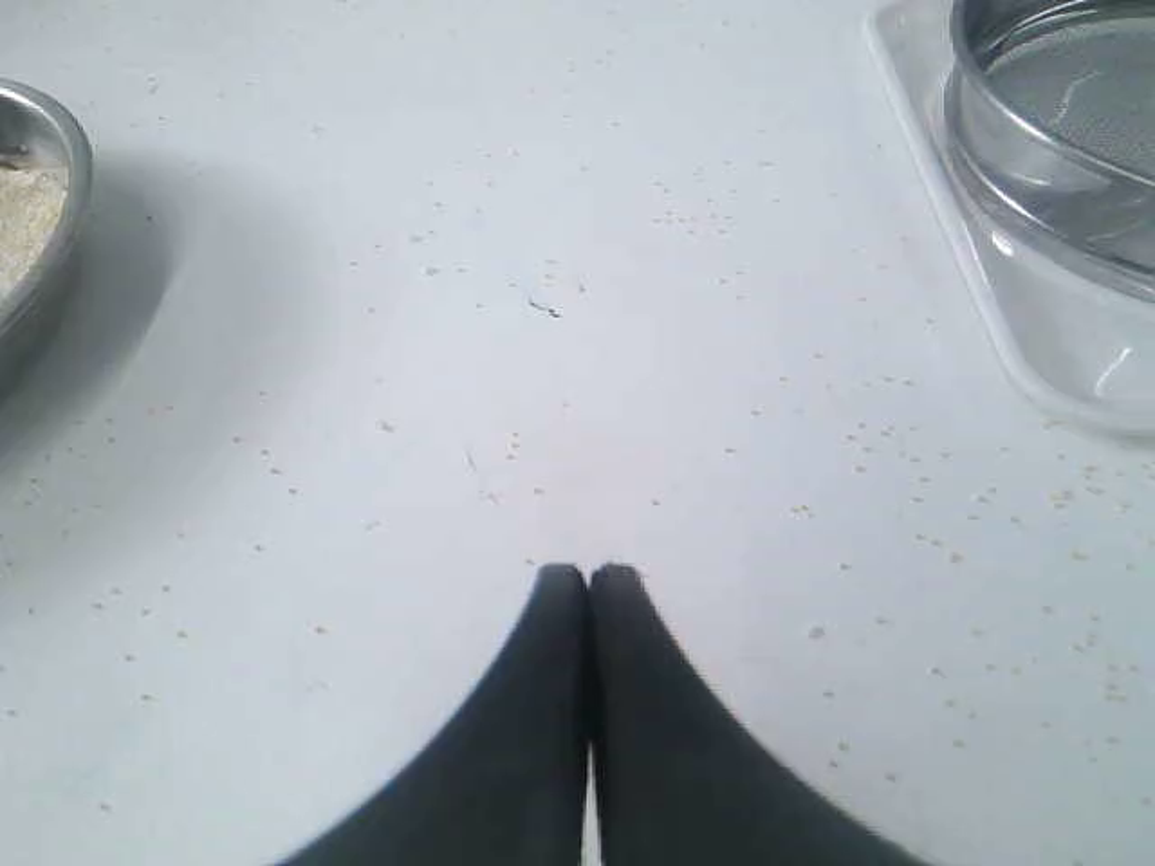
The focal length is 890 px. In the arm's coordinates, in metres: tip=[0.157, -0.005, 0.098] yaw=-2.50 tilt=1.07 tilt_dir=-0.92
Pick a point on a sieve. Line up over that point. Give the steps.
Sieve: pixel (1065, 109)
Going straight down, the gripper lands at: (593, 856)
Offset right in the picture: about 0.199 m
Offset up in the picture: about 0.278 m
Picture right, in the arm's axes = (cos(yaw), sin(yaw)) = (cos(-2.50), sin(-2.50)) = (-0.801, -0.598)
Picture up, in the arm's axes = (-sin(yaw), cos(yaw)) = (0.598, -0.801)
Move = offset right * picture right + offset up * picture up = 0.199 * (-0.801, -0.598) + 0.278 * (0.598, -0.801) = (0.007, -0.342) m
New position = tip + move = (0.157, -0.005) + (0.007, -0.342) = (0.164, -0.347) m
Length of the move = sqrt(0.007^2 + (-0.342)^2) = 0.342 m
Lined up before the move (within 0.02 m)? 0.342 >= 0.02, so no
